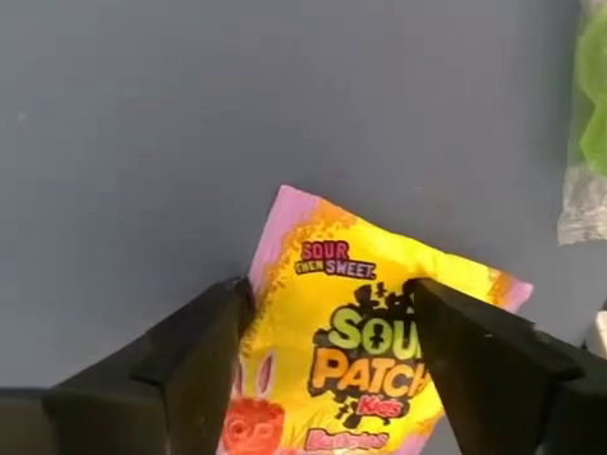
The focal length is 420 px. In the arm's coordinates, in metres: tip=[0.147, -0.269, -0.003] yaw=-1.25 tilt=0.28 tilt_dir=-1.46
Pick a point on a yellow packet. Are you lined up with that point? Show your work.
Yellow packet: at (294, 251)
Going straight down, the gripper lands at: (322, 301)
Error right in the picture ≈ -0.010 m
Error up in the picture ≈ 0.018 m
Picture right, in the arm's axes = (cos(yaw), sin(yaw)) = (cos(-1.25), sin(-1.25)) = (0.315, -0.949)
Picture up, in the arm's axes = (-sin(yaw), cos(yaw)) = (0.949, 0.315)
Move = error right · picture right + error up · picture up = -0.010 · (0.315, -0.949) + 0.018 · (0.949, 0.315) = (0.014, 0.015) m
Target = tip + move = (0.147, -0.269) + (0.014, 0.015) = (0.161, -0.254) m
Length of the move = √(0.014² + 0.015²) = 0.021 m
Lined up (within 0.02 m)? 0.021 ≥ 0.02, so no
